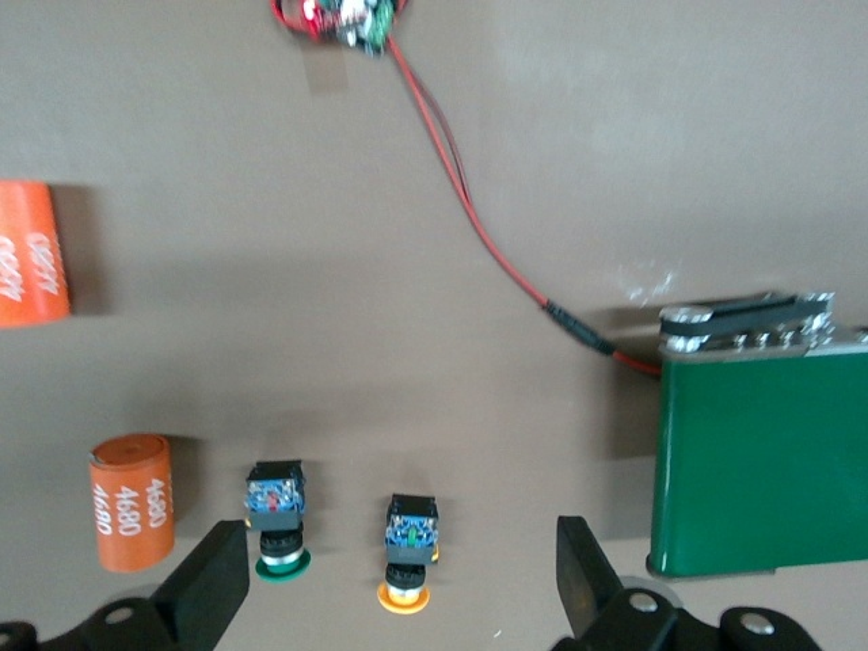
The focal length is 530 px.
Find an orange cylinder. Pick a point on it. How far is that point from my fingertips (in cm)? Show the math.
Where the fingertips would meet: pixel (405, 530), depth ≈ 16.4 cm
Orange cylinder: pixel (130, 501), depth ≈ 33.3 cm
Ahead = object depth - fingertip depth = 33.3 - 16.4 = 16.9 cm
Right of the fingertips ≈ -18.6 cm
Down from the fingertips ≈ 4.6 cm
Total distance = sqrt(ahead^2 + right^2 + down^2) = sqrt(16.9^2 + (-18.6)^2 + 4.6^2) = 25.5 cm
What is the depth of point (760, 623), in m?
0.095
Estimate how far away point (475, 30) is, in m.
0.312
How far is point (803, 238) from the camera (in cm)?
35.8
